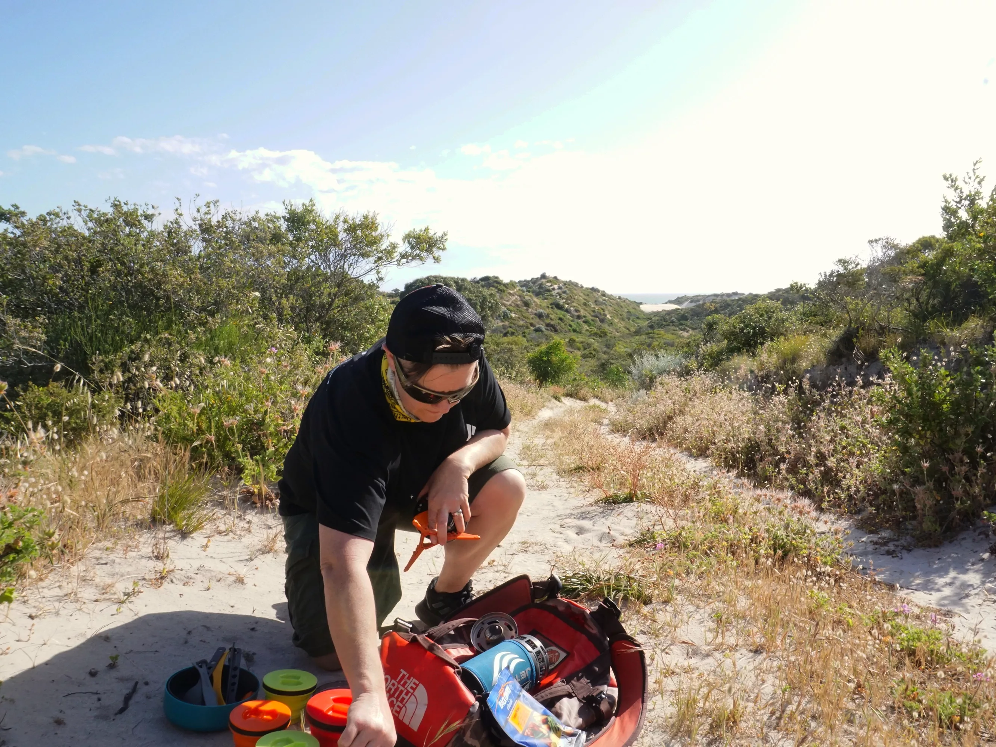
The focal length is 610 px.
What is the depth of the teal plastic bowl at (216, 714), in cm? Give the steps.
Edge pixels: (163, 698), (254, 698)
Physical size ~ 30.3 cm
Size in the image = 254 - 163 = 91 px
Distance = focal length * physical size / size in the image = 610 * 30.3 / 91 = 203.1 cm
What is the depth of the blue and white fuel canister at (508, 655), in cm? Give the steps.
Edge pixels: (470, 690), (545, 649)
Physical size ~ 29.4 cm
Size in the image = sqrt((545 - 470)**2 + (690 - 649)**2) = 85 px
Distance = focal length * physical size / size in the image = 610 * 29.4 / 85 = 211.0 cm
